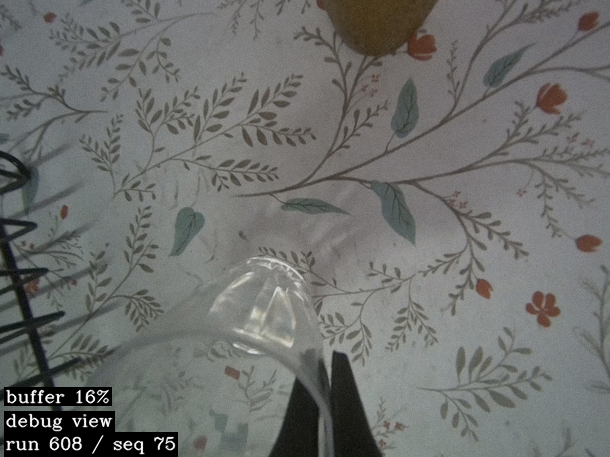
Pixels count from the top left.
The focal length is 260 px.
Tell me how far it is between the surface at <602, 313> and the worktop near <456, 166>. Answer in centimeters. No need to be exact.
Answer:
about 10 cm
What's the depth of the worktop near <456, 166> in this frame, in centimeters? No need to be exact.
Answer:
about 14 cm
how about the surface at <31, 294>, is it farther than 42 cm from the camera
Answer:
no
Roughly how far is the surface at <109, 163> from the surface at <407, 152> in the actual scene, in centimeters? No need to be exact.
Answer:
about 19 cm
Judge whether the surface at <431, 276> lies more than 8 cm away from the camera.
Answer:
yes
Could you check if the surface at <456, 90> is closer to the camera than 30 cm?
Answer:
yes
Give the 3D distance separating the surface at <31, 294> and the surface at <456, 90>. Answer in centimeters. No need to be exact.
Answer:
about 30 cm
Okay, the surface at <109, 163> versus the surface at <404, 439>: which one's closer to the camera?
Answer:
the surface at <404, 439>
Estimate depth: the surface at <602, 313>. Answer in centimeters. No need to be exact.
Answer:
about 12 cm
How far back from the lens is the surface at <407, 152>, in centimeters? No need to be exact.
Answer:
about 14 cm
